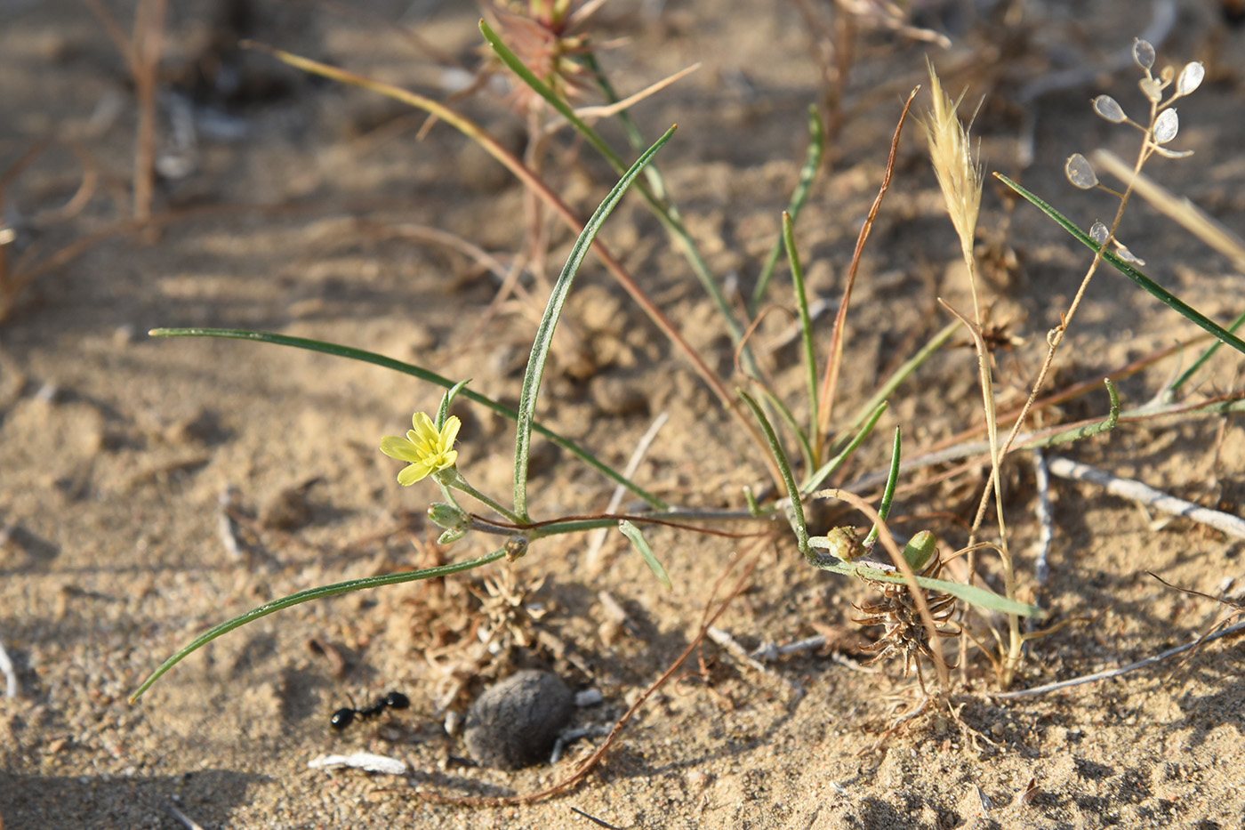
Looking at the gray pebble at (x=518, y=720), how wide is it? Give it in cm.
1.3
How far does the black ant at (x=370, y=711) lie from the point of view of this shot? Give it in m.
0.140
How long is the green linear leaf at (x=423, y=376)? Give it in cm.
5.7
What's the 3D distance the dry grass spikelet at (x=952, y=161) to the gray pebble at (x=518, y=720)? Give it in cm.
7.5
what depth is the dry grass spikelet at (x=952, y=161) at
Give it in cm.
11.2
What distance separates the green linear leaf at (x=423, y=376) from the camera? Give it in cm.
12.7
